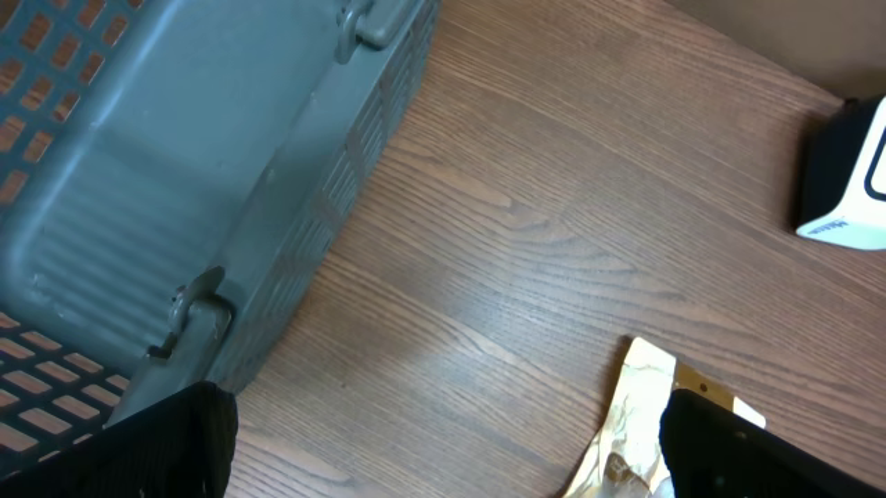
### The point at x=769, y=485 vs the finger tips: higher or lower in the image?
Lower.

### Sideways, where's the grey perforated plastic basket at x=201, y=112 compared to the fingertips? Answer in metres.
Left by 0.219 m.

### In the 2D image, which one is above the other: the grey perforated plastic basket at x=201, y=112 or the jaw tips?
The grey perforated plastic basket at x=201, y=112.

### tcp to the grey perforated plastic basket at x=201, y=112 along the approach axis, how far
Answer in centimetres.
34.2 cm.

